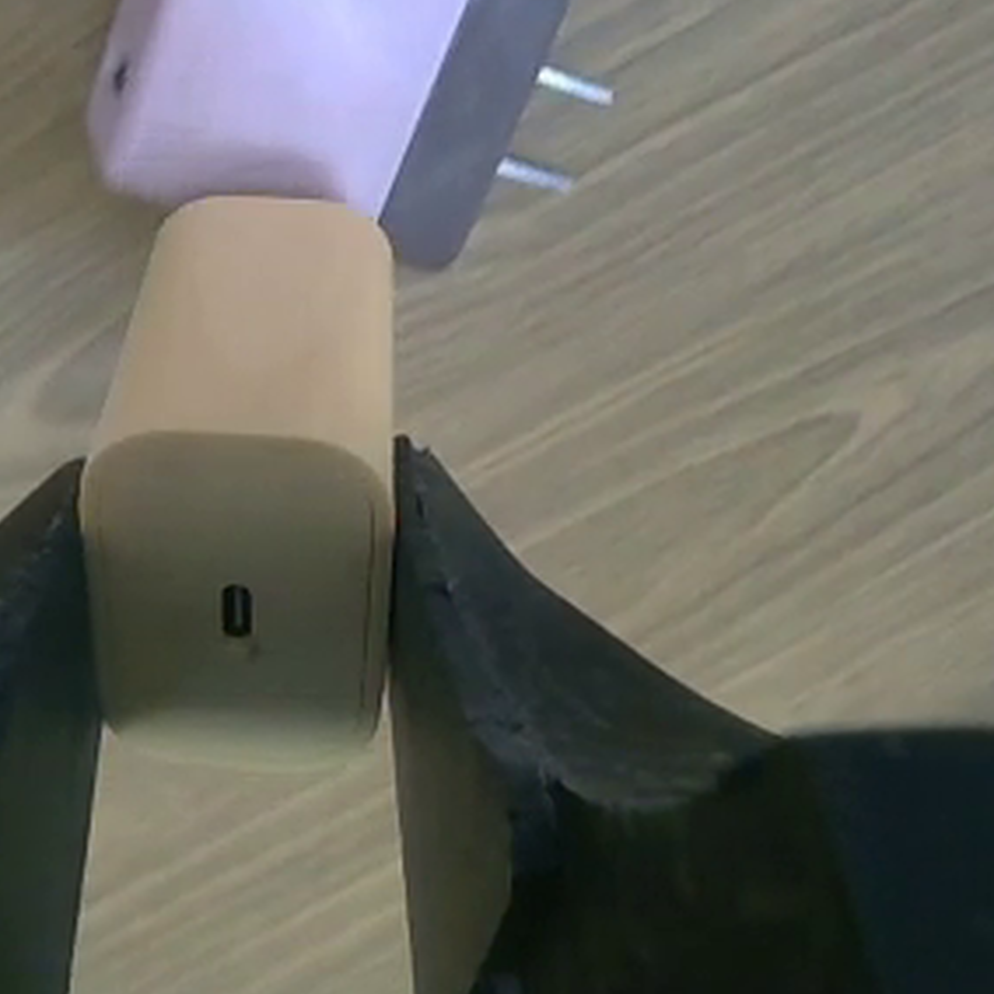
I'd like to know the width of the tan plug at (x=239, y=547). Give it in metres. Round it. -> 0.03
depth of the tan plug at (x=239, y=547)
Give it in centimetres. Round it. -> 12
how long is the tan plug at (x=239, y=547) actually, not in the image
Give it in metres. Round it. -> 0.06
